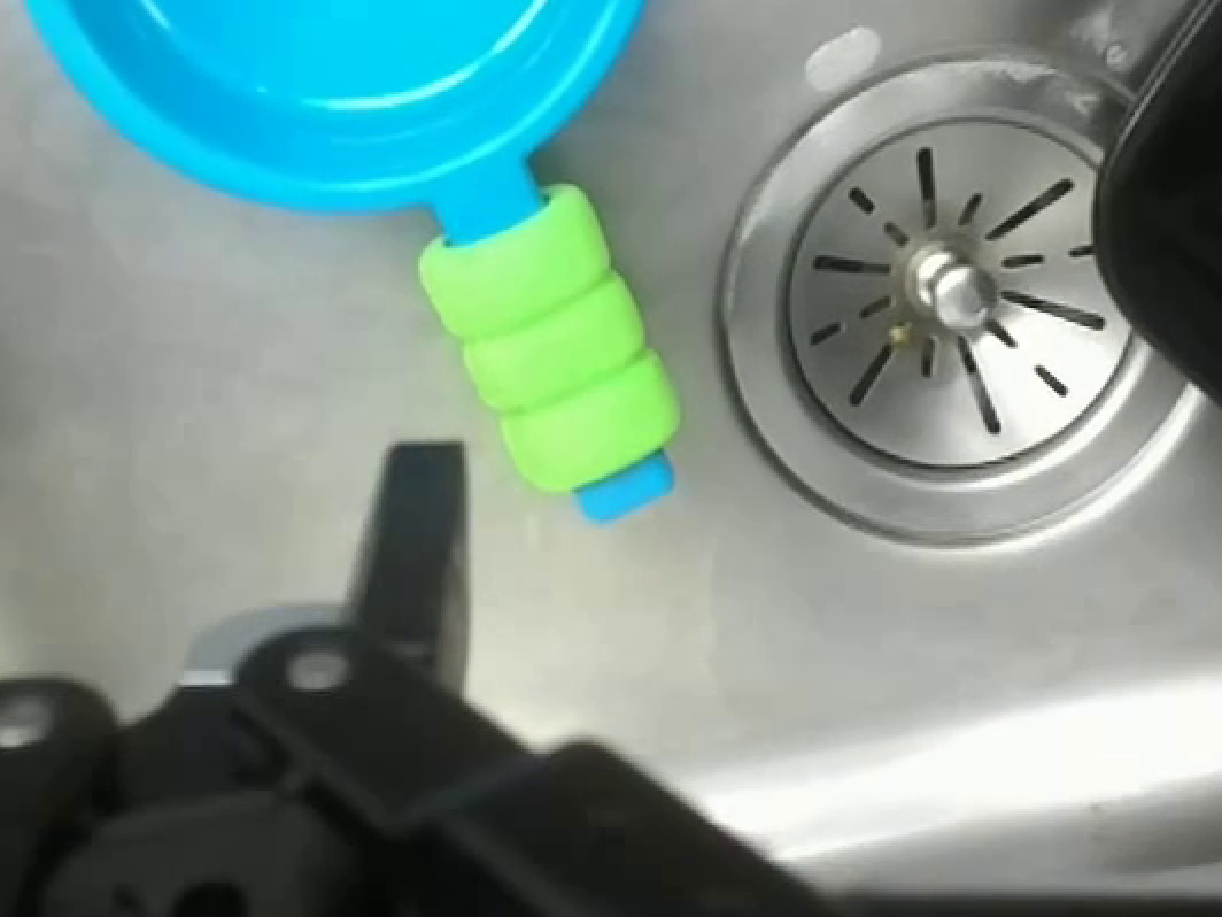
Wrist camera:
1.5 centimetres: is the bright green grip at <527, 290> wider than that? Yes.
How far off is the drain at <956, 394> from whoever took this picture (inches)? Its depth is about 15.0 inches.
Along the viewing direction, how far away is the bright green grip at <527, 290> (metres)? 0.324 metres from the camera.
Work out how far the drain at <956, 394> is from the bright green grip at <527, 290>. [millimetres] I'd say 112 millimetres.
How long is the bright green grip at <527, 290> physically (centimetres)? 5.2 centimetres or so.
